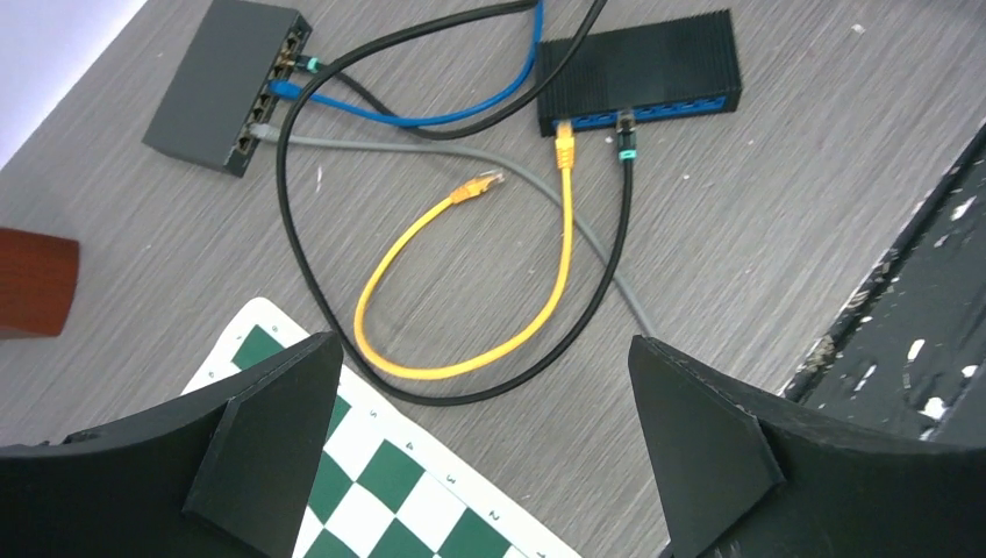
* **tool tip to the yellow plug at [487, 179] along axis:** 8.5in
